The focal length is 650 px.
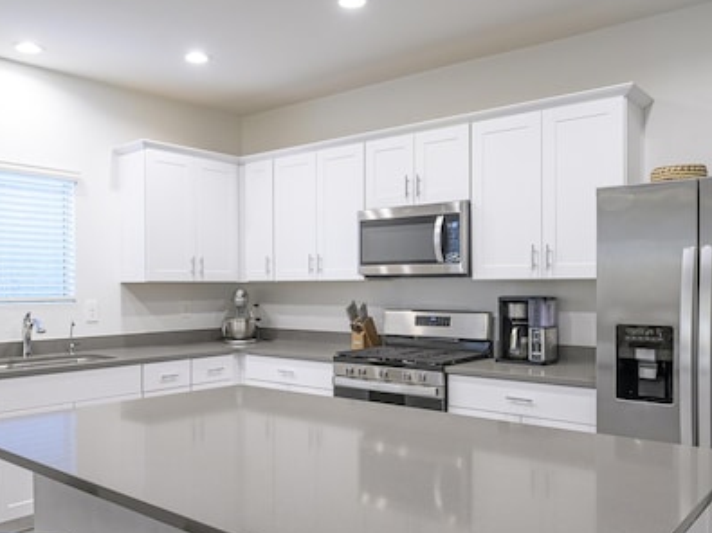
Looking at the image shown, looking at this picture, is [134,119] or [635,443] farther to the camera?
[134,119]

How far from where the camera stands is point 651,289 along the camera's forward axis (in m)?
2.74

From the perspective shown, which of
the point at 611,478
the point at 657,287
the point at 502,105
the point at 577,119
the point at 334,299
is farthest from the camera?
the point at 334,299

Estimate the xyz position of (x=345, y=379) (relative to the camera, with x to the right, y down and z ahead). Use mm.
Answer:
(-67, 653, 3737)

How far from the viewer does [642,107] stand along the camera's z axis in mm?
3461

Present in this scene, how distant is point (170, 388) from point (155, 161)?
150cm

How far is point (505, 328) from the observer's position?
371 centimetres

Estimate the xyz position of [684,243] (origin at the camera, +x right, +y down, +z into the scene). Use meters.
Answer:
(1.29, -0.09, 2.68)

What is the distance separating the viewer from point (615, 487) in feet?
4.33

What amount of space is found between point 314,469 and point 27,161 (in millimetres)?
3280

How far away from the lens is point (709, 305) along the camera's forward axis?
2596 mm

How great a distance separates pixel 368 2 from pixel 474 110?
1122 mm

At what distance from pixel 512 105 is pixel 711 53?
932 millimetres

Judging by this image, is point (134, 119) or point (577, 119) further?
point (134, 119)

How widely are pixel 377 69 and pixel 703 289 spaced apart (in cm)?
239

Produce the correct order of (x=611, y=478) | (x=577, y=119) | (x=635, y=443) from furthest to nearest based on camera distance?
1. (x=577, y=119)
2. (x=635, y=443)
3. (x=611, y=478)

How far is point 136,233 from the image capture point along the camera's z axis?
4254 mm

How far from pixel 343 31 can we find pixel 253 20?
491 mm

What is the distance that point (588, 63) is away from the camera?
366 centimetres

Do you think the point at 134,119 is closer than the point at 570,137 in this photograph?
No

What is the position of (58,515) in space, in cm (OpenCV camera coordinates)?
(-93, 78, 194)

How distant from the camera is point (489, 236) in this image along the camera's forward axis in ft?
11.9

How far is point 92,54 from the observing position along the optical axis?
3718 mm
